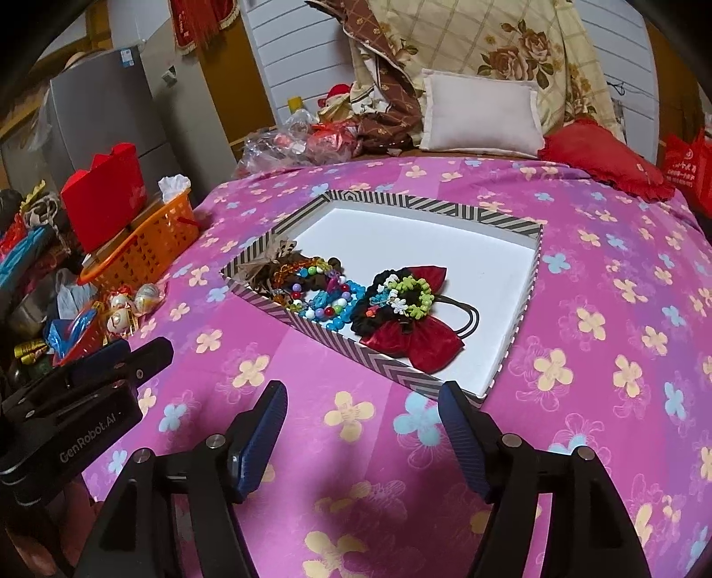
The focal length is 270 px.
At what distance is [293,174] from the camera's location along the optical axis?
0.702 m

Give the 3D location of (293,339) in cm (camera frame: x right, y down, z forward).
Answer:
(-6.4, 2.2, 26.4)

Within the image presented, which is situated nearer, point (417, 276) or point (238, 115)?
point (417, 276)

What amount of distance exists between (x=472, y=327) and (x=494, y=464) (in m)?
0.170

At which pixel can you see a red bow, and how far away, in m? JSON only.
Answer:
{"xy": [423, 343], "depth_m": 0.206}

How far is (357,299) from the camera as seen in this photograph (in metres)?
0.267

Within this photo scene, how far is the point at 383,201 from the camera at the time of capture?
37.0 cm

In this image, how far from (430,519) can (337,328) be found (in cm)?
17.9

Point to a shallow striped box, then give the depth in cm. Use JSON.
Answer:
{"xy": [392, 367], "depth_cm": 18.6}

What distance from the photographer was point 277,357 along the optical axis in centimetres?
25.2

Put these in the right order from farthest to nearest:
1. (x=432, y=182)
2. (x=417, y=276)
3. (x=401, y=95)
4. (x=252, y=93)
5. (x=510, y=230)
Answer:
(x=252, y=93) > (x=401, y=95) > (x=432, y=182) > (x=510, y=230) > (x=417, y=276)

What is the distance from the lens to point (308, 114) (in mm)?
813

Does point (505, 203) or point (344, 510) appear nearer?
point (344, 510)

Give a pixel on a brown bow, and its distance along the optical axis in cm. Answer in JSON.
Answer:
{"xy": [263, 265], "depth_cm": 28.0}

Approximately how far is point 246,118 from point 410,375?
1454 mm

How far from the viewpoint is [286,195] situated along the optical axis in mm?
572

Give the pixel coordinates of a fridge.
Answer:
(103, 116)

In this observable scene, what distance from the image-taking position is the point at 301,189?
0.578 m

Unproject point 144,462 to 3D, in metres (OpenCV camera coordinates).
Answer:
(-0.071, 0.048, 0.060)

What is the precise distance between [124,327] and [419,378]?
0.469 m

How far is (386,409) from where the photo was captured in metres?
0.194
